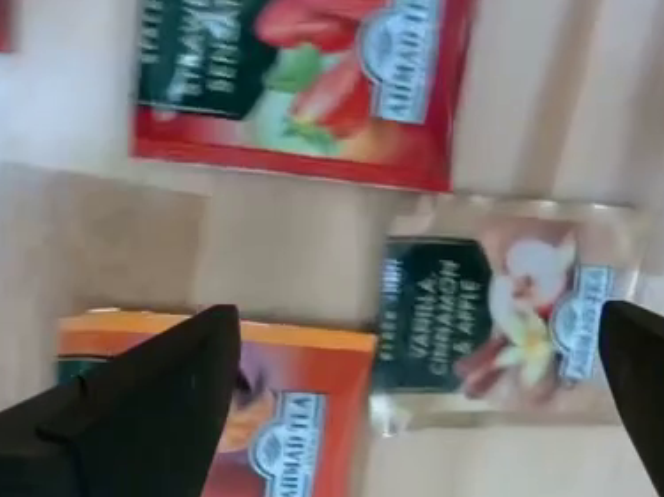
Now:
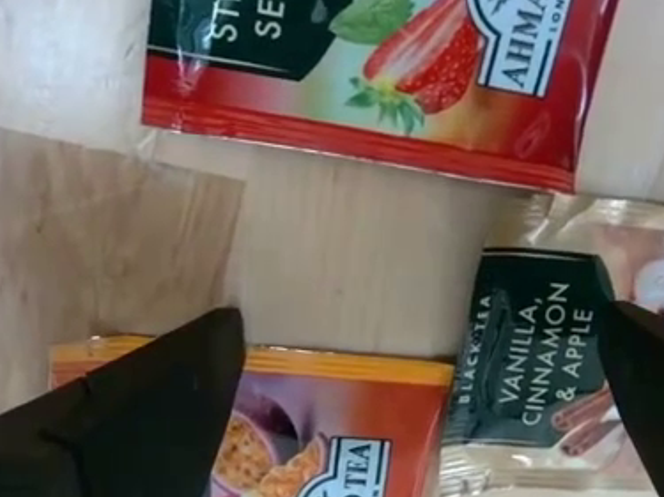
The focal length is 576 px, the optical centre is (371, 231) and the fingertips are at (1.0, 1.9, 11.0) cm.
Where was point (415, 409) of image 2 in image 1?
[346, 369]
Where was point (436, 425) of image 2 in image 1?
[363, 381]
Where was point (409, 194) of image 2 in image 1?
[330, 199]
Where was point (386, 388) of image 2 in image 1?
[323, 352]
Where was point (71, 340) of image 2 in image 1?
[77, 314]
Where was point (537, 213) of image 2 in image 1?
[426, 209]
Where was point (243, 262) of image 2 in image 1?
[209, 256]
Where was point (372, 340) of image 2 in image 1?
[308, 310]
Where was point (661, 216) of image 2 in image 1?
[520, 207]
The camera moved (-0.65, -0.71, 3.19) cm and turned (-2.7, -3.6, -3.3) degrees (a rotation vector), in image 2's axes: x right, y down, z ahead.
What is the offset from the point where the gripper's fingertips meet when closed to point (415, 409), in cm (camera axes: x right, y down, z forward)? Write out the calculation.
Match in image 1: (346, 369)
Lens distortion: small
With the camera's turn undone = (346, 369) rotated by (2.7, 3.6, 3.3) degrees = (375, 340)
Shift in y = 340 - 409 = -69 px
Pixels from centre = 340 - 231 = 109 px
Depth = (focal length × move down - pixels from centre × move ahead) / shift = (576 × (-0.71) - 109 × 3.19) / (-69) = (-408.96 - 347.71) / (-69) = -756.67 / (-69) = 11.0 cm
Right of the camera = (x - centre x) × depth / focal length = (415 - 371) × 11.0 / 576 = 0.8 cm
Down from the camera = (y - centre y) × depth / focal length = (409 - 231) × 11.0 / 576 = 3.4 cm
Offset = (right, down, depth) - fingertips = (0.8, 3.4, 11.0) - (1.0, 1.9, 11.0) = (-0.2, 1.5, 0.0) cm
Between the fingers? maybe
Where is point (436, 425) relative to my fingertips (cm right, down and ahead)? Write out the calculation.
Match in image 1: (363, 381)
Lens distortion: small
With the camera's turn undone = (363, 381) rotated by (2.7, 3.6, 3.3) degrees = (391, 353)
Shift in y = 353 - 425 = -72 px
Pixels from centre = 353 - 231 = 122 px
Depth = (focal length × move down - pixels from centre × move ahead) / shift = (576 × (-0.71) - 122 × 3.19) / (-72) = (-408.96 - 389.18) / (-72) = -798.14 / (-72) = 11.1 cm
Right of the camera = (x - centre x) × depth / focal length = (436 - 371) × 11.1 / 576 = 1.3 cm
Down from the camera = (y - centre y) × depth / focal length = (425 - 231) × 11.1 / 576 = 3.7 cm
Offset = (right, down, depth) - fingertips = (1.3, 3.7, 11.1) - (1.0, 1.9, 11.0) = (0.3, 1.8, 0.1) cm
Between the fingers? maybe
